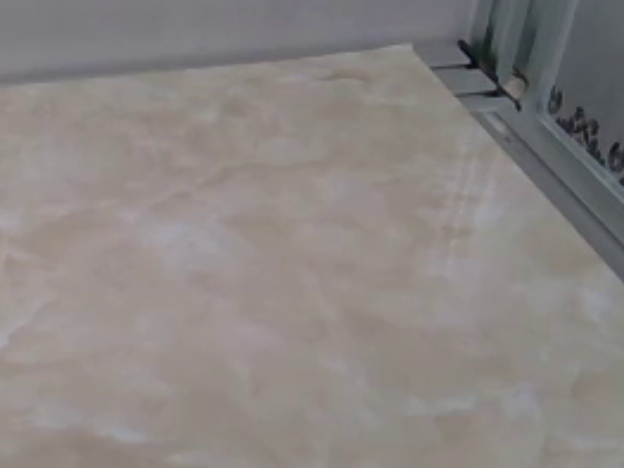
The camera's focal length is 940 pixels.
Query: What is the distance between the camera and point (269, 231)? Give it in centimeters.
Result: 43.2
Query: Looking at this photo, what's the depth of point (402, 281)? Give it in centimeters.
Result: 41.4
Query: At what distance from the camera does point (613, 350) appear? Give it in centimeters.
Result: 39.5
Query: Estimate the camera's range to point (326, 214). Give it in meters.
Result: 0.448
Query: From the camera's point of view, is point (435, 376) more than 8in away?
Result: yes
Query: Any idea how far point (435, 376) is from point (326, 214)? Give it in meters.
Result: 0.110
